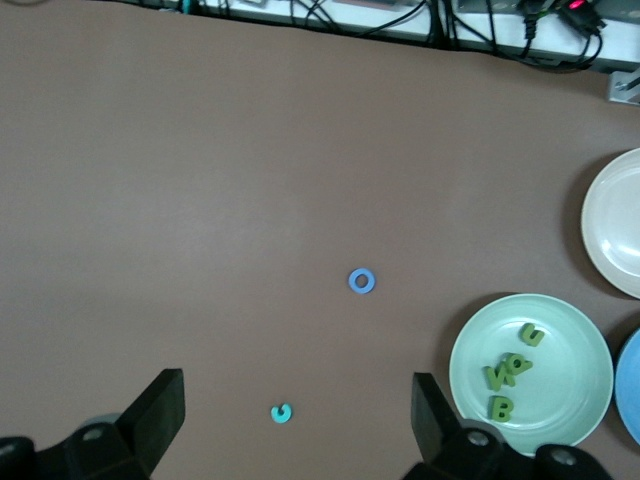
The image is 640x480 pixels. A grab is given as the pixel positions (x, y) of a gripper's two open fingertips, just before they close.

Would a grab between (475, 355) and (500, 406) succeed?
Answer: No

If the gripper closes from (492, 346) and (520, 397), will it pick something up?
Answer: Yes

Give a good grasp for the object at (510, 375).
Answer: [[495, 351], [520, 391]]

